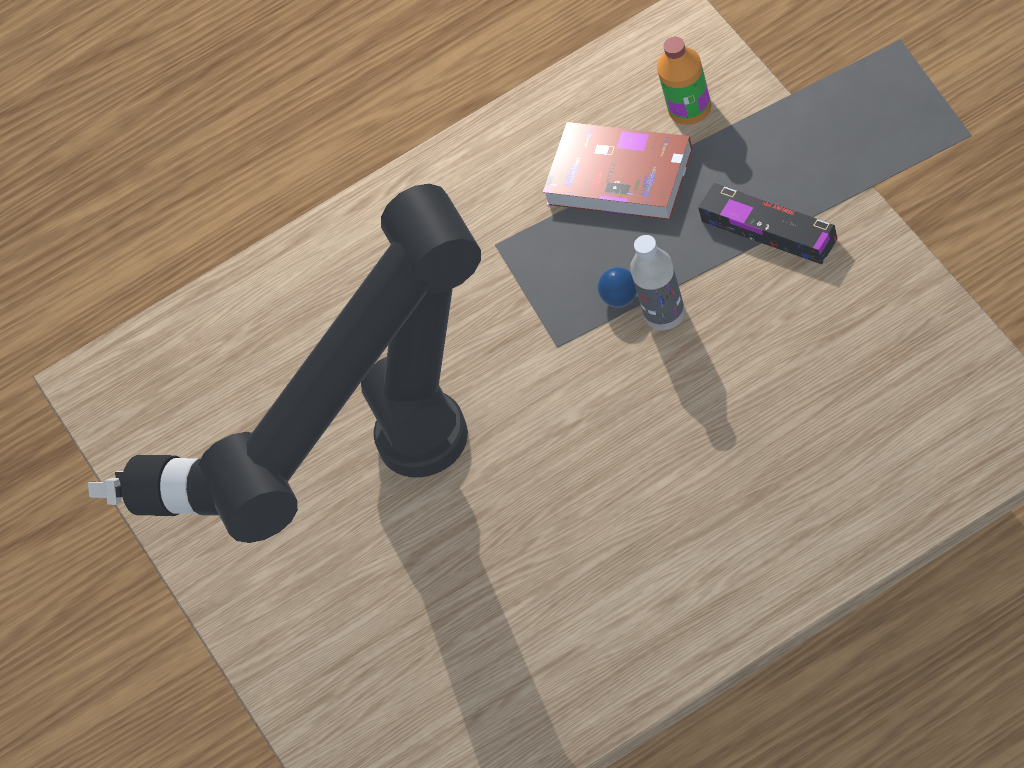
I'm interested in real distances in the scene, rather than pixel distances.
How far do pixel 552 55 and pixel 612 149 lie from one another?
111.5cm

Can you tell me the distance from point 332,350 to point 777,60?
174.1cm

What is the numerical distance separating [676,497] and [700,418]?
12.8 cm

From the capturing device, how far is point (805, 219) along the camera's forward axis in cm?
490.0

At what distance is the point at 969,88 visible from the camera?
19.381 feet

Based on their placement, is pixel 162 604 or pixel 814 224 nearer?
pixel 814 224

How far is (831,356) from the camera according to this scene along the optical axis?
4.810 meters

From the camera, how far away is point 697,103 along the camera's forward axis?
5047 mm

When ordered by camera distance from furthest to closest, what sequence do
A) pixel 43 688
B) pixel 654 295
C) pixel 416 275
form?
pixel 43 688 > pixel 654 295 > pixel 416 275

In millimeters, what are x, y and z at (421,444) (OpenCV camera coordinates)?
(-123, 82, 4783)

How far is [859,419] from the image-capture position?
4.744 m

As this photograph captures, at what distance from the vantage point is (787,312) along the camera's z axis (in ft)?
15.959

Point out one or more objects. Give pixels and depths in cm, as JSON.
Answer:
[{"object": "box", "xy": [768, 223], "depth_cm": 490.9}]

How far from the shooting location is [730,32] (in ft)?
16.928

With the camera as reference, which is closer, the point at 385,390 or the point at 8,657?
the point at 385,390

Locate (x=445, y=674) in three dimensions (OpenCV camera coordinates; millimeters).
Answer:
(-88, 385, 4653)

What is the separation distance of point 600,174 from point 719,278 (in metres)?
0.246

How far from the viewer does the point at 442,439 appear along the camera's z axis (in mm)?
4795
